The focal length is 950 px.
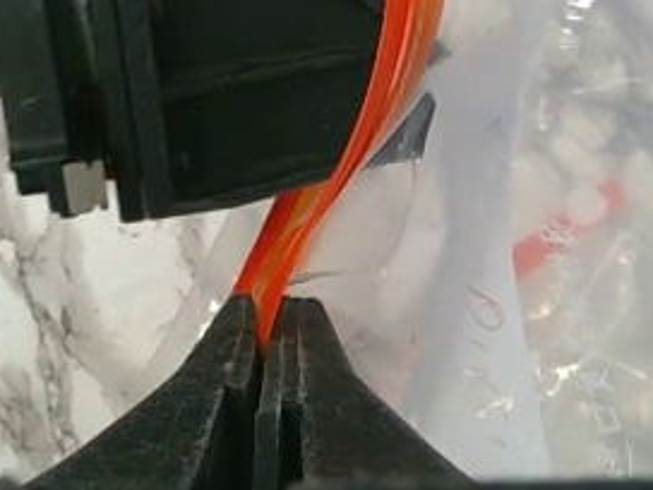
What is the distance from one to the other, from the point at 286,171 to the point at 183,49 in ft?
0.10

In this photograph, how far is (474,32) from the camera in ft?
1.46

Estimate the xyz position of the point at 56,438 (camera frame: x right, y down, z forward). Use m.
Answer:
(-0.131, 0.093, 0.462)

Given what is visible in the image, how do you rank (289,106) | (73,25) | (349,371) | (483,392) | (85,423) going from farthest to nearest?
1. (85,423)
2. (483,392)
3. (289,106)
4. (73,25)
5. (349,371)

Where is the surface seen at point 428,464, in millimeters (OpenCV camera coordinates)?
(9, 19, 84)

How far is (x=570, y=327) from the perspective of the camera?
41.5 centimetres

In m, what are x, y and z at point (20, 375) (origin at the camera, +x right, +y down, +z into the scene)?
(-0.153, 0.065, 0.472)

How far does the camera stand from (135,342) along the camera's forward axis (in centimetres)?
46.1

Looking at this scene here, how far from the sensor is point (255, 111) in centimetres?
18.3

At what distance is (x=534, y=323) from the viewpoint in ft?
1.37

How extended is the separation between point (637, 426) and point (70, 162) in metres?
0.31

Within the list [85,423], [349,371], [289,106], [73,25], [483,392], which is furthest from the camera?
[85,423]

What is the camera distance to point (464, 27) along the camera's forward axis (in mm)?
447

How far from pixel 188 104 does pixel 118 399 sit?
1.010ft

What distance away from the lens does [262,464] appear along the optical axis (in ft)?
0.28

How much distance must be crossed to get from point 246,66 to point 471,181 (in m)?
0.27

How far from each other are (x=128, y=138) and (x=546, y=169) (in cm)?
29.3

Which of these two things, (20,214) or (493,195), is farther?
(20,214)

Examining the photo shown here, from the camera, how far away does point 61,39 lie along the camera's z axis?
0.526 ft

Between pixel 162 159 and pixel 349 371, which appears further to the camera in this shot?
pixel 162 159

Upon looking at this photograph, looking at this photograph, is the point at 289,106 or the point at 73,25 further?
the point at 289,106

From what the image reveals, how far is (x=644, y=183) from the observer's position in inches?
16.45

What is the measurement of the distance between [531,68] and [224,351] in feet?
1.16
